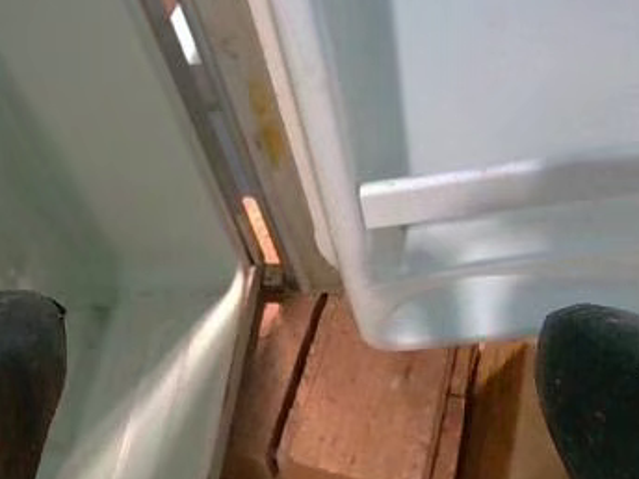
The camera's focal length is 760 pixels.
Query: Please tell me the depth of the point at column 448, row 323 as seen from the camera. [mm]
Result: 400 millimetres.
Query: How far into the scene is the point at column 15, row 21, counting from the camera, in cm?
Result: Depth: 34.2 centimetres.
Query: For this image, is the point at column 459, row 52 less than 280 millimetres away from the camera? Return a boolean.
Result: False
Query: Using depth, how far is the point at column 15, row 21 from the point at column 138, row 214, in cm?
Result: The distance is about 14.1 centimetres.
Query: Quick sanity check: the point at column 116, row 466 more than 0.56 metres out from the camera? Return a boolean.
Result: False
